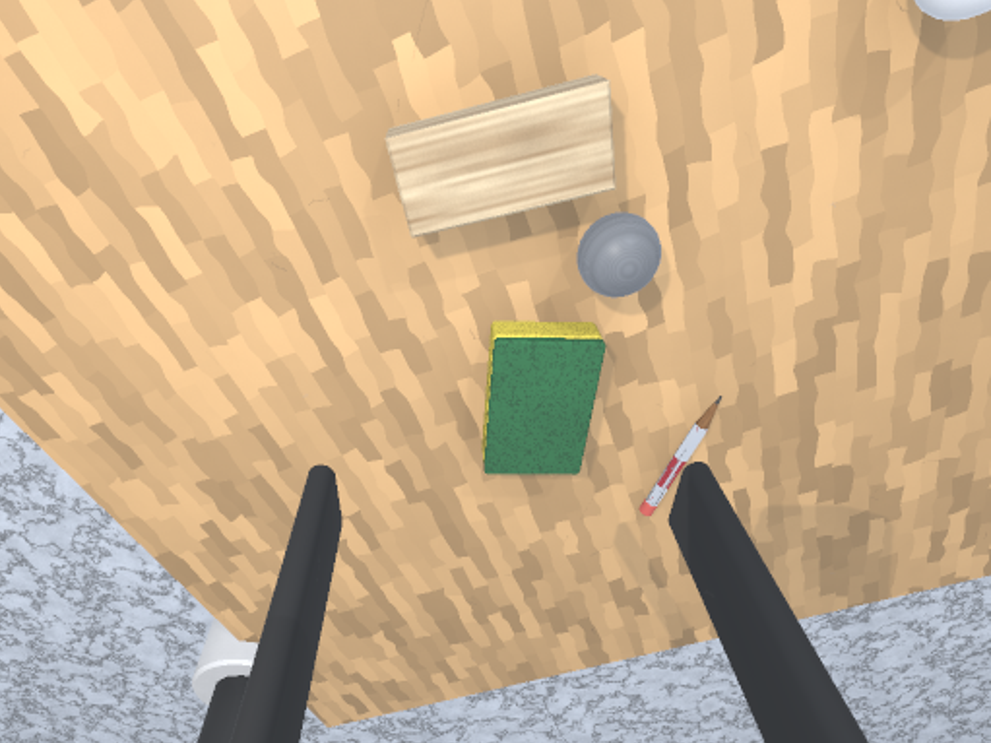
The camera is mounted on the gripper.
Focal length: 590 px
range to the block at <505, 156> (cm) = 25.2
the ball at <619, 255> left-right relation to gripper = right
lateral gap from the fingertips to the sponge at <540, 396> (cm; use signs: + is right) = +4.3
